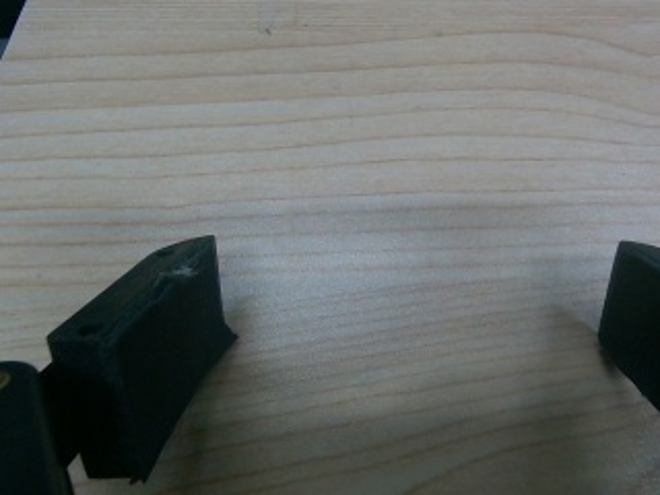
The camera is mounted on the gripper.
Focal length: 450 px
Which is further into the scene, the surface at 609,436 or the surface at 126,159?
Probably the surface at 126,159.

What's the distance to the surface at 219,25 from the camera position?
Approximately 15.0 cm.

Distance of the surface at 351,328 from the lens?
The depth is 10.2 cm.

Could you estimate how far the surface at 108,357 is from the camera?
6.3 cm or so.

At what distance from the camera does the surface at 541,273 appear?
About 10.4 cm.

